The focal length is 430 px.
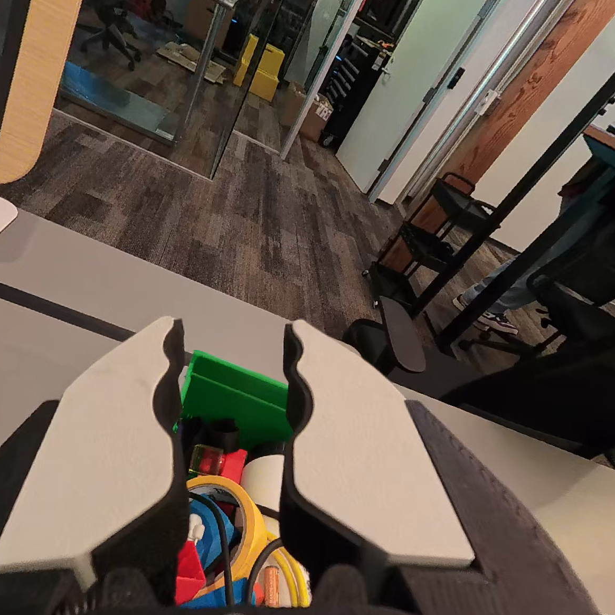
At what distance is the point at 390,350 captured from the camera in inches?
39.27

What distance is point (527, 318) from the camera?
3.931 metres

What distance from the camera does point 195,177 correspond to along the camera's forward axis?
2.726m

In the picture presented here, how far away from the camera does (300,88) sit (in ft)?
16.384

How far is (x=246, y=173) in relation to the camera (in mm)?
3227

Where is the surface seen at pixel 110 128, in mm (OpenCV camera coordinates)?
(-1286, -1139, 2663)

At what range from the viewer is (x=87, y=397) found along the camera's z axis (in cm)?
8.6

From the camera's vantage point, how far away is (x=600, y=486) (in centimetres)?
87.7

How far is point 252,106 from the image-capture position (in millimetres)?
4884

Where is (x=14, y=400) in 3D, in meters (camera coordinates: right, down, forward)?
(-0.271, 0.086, 0.346)

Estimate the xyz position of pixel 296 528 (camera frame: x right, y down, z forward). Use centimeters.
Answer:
(-0.2, 3.8, 7.0)

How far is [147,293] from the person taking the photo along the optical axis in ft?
1.825
